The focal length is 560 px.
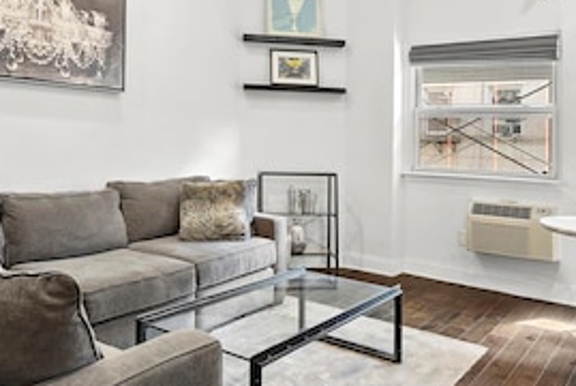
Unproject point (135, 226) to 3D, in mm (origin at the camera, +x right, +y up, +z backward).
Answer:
(-974, -199, -3638)

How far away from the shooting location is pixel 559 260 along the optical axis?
415 cm

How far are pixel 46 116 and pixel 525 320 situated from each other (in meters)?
3.30

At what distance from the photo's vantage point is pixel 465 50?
448 cm

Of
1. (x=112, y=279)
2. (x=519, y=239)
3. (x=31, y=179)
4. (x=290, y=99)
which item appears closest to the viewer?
(x=112, y=279)

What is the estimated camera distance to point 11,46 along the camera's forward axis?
3.11m

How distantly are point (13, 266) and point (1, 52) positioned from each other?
1.17 m

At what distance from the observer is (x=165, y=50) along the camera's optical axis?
412 cm

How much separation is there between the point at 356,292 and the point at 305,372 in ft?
1.52

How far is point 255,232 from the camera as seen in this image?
393 centimetres

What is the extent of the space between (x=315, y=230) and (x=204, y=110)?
146 centimetres

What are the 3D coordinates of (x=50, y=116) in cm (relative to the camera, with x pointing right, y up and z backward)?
(-144, 47, -340)

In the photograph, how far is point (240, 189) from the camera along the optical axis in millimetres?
3861

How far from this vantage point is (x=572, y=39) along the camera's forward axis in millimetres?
4042

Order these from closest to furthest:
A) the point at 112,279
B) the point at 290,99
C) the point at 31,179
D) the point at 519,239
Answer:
the point at 112,279 < the point at 31,179 < the point at 519,239 < the point at 290,99

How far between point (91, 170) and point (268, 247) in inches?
49.8

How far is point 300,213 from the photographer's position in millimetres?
5050

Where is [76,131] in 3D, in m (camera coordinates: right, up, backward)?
(-1.34, 0.40, -3.55)

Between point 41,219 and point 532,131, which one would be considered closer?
point 41,219

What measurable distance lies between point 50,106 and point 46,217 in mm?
748

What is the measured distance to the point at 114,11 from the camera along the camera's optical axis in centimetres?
364

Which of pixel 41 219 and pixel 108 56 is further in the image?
pixel 108 56
